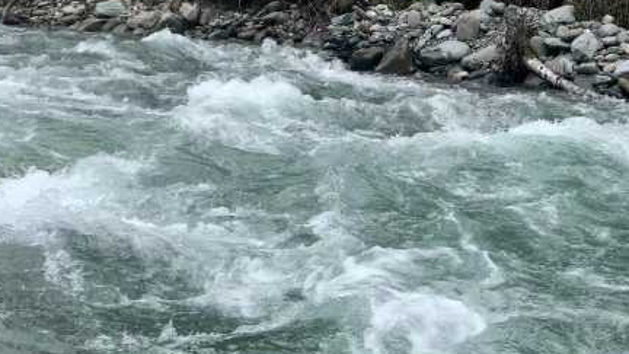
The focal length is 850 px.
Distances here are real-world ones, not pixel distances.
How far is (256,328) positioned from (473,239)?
2.53 meters

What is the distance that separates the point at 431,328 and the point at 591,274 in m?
1.80

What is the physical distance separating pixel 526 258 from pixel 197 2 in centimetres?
1368

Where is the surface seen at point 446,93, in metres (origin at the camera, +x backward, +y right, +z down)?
(-13.43, 2.07, -1.30)

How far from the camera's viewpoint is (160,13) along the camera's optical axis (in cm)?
1904

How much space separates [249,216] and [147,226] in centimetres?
100

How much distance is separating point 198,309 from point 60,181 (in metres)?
2.96

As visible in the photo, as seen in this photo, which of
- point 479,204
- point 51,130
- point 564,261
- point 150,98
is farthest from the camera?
point 150,98

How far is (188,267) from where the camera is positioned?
6893 millimetres

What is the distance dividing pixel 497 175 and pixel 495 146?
107 centimetres

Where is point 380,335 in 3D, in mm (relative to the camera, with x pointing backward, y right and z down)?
(-5896, 459, 1099)

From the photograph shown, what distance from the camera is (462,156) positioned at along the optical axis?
10.1 metres

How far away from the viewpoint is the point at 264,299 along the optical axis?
6437 mm

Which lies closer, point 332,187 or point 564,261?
point 564,261

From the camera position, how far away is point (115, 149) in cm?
985

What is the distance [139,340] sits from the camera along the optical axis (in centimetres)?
575

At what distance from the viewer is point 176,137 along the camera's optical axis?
1050 cm

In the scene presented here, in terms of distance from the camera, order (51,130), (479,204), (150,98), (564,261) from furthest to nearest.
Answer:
(150,98) → (51,130) → (479,204) → (564,261)

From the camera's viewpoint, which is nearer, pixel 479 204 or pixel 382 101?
pixel 479 204

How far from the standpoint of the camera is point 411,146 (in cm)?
1051

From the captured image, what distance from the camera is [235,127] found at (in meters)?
11.0

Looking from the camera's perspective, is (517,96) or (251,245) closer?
(251,245)

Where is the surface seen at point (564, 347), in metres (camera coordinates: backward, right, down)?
(-5.86, 1.72, 1.17)
